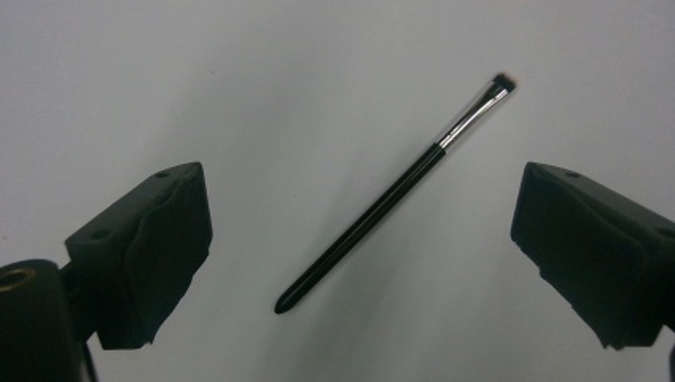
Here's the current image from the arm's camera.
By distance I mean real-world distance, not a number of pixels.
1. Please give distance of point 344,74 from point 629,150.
13.7 cm.
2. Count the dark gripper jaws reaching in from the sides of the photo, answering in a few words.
two jaws
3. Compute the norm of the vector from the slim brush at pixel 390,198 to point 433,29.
8.6 cm.
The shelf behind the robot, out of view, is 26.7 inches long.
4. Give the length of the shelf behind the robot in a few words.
26.7 inches
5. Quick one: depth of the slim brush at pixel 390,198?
15.7 cm.
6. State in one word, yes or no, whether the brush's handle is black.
yes
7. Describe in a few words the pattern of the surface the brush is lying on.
plain, no pattern
